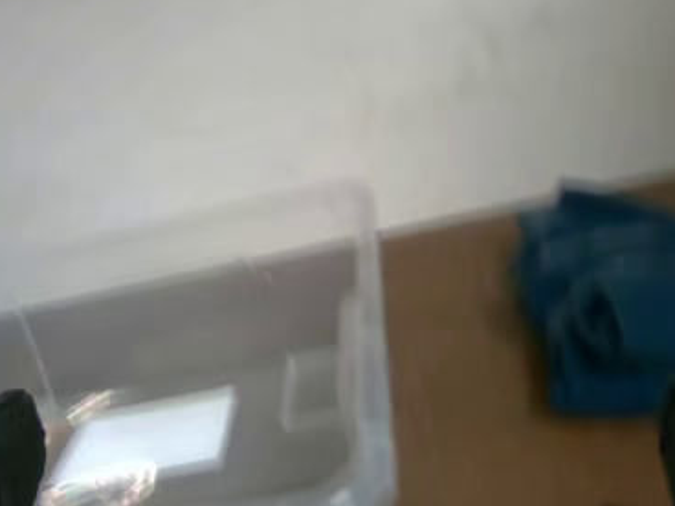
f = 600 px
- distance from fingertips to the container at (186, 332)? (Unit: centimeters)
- That's about 41.2 centimetres.
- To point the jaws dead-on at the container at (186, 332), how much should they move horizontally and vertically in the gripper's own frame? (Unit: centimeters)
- Move 11.5 centimetres to the left and 22.6 centimetres down.
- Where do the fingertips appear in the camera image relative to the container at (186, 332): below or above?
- In the camera image, the fingertips are below the container at (186, 332).
